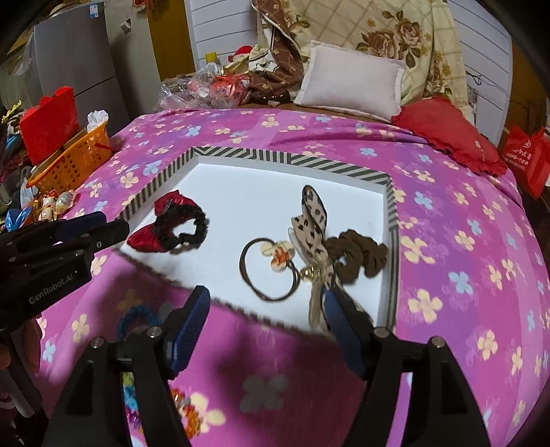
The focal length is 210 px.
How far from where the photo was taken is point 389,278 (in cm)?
16.7

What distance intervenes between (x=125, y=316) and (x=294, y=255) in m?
0.19

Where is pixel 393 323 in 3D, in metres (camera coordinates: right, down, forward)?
(0.095, 0.065, 0.125)

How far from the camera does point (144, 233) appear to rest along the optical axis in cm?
23.5

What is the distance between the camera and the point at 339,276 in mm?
168

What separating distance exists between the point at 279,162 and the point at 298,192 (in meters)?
0.06

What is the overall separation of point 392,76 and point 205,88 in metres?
0.80

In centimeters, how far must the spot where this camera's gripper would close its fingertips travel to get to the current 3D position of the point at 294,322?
6.2

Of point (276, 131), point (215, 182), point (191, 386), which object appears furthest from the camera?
point (276, 131)

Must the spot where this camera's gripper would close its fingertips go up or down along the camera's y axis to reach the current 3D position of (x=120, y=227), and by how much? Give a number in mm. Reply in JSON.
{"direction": "up", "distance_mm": 43}

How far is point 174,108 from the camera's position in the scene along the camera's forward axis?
0.70 metres

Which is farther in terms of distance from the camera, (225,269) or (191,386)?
(225,269)

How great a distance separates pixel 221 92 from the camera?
0.71m

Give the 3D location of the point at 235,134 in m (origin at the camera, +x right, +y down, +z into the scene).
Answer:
(-0.068, -0.235, 0.448)

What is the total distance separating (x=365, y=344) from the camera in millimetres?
65

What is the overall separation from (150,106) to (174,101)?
2.875ft

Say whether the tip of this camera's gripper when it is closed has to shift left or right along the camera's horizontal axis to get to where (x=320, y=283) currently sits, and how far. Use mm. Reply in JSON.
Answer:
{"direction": "right", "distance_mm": 48}

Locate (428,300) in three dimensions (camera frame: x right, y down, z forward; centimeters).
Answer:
(16.9, 6.8, 16.2)

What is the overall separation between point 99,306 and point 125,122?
1.45 meters

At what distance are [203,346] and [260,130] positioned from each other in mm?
446

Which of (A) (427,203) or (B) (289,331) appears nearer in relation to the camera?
(B) (289,331)

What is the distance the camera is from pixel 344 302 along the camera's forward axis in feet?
0.32

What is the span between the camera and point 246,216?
259 mm

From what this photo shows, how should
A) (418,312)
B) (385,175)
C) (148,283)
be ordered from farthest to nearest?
1. (385,175)
2. (148,283)
3. (418,312)

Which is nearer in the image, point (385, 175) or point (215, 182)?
point (385, 175)

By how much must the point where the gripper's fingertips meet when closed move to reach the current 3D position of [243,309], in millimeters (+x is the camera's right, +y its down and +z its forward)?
(-20, 31, 53)

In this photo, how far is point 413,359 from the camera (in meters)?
0.06
